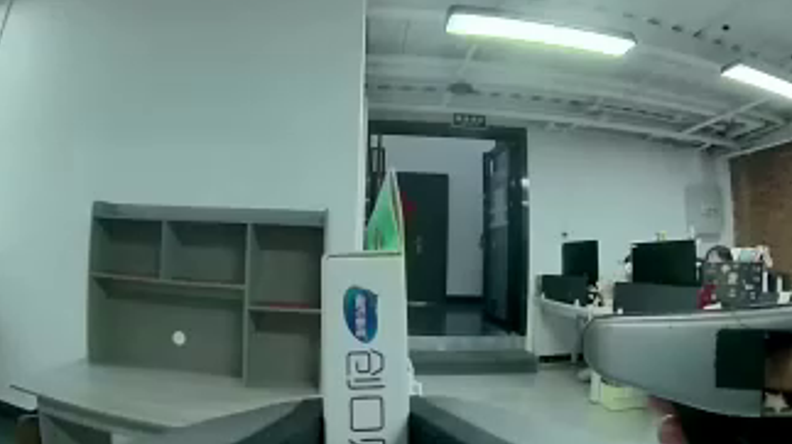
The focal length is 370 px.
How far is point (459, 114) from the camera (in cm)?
337.0
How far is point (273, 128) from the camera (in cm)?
131.4
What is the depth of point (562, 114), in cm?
364.3
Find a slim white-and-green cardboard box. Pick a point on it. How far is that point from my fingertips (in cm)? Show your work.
Where the fingertips would meet: pixel (380, 392), depth ≈ 11.0 cm
Slim white-and-green cardboard box: pixel (366, 437), depth ≈ 9.2 cm
Forward = object depth − fingertip depth = 9.2 − 11.0 = -1.8 cm
Right of the fingertips ≈ -0.5 cm
Down from the fingertips ≈ 0.5 cm
Straight-line distance = √(forward² + right² + down²) = √((-1.8)² + (-0.5)² + 0.5²) = 1.9 cm
